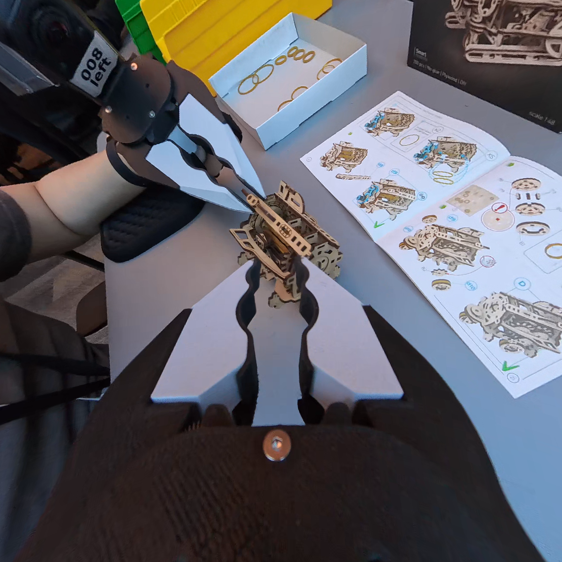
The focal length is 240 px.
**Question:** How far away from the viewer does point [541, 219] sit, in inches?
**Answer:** 7.3 inches

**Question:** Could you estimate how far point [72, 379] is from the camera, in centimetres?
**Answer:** 27.9 centimetres

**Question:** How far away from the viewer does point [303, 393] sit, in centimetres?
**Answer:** 19.8 centimetres

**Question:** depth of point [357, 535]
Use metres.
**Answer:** 0.039 metres

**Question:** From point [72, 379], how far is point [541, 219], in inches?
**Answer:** 19.3 inches

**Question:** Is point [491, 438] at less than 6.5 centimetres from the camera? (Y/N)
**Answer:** N

